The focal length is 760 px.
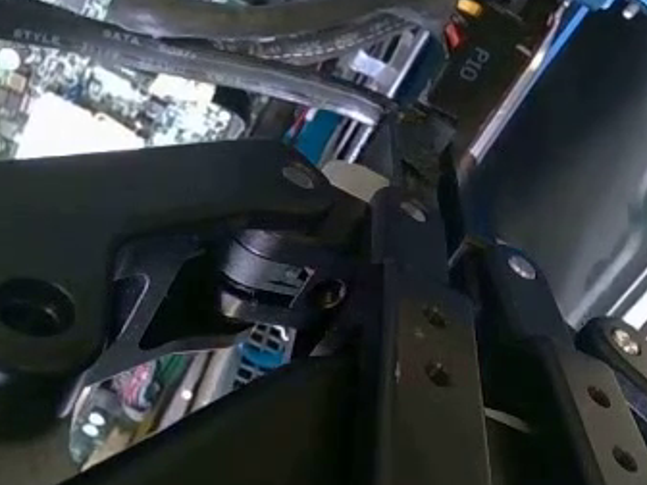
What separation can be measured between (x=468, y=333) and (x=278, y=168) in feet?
0.12

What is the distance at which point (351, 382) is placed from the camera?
0.286ft

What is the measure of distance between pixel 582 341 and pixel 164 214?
0.07 metres

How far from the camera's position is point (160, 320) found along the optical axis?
0.11 m

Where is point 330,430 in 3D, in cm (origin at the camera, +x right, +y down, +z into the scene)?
(0.1, 1.9, 8.1)

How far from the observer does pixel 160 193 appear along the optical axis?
9.4 centimetres

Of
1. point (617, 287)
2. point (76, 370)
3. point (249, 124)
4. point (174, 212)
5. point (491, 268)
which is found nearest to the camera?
point (76, 370)

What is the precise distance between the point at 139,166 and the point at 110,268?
0.066 ft

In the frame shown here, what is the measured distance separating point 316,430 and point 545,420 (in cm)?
2.8

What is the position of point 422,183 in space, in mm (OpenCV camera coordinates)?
(17, -10, 126)

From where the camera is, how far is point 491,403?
0.10 metres

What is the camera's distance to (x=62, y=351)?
0.07 metres

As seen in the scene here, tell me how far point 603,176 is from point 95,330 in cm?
16.9

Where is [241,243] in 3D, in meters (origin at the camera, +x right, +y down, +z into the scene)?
(-0.011, 0.000, 0.104)

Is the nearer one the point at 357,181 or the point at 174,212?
the point at 174,212

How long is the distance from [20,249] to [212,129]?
242 millimetres

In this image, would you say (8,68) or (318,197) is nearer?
(318,197)

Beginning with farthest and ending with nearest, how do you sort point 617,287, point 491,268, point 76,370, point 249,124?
point 249,124 → point 617,287 → point 491,268 → point 76,370

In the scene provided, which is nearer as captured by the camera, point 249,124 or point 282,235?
point 282,235

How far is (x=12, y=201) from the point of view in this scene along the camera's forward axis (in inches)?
3.27

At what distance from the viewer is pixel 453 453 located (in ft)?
0.24

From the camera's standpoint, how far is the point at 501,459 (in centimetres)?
8.6

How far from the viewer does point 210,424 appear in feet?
0.25
